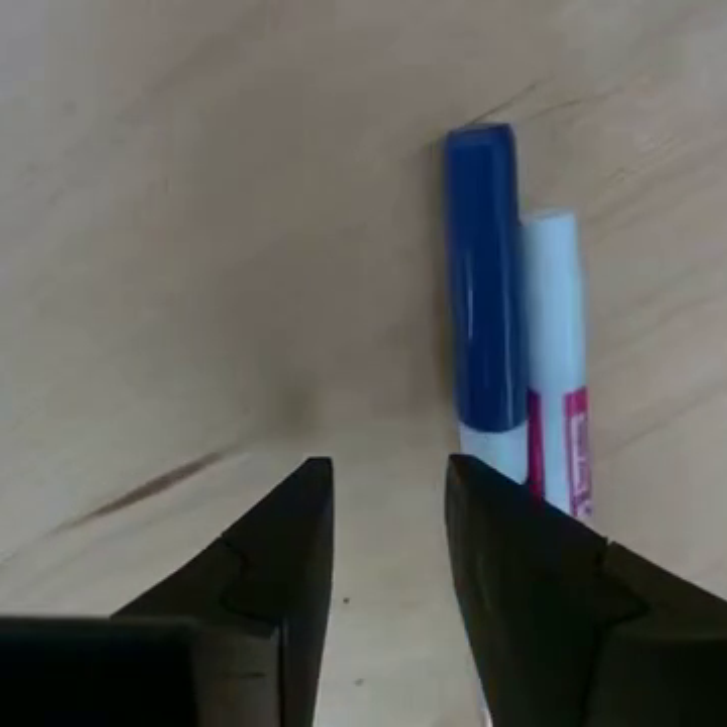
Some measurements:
Prompt: Suppose the photo fades out column by column, beginning on the left. Is the pink marker at [552, 263] gone before the middle of the picture?
[a] no
[b] yes
Response: a

Prompt: Swinging the camera right or left: which one points it more away from the blue-capped white marker at [489, 322]?
[a] right
[b] left
Response: b

